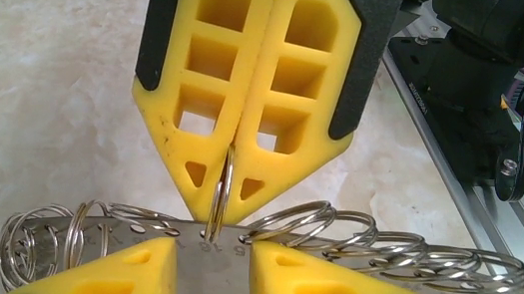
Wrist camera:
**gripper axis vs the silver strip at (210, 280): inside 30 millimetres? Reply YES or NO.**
YES

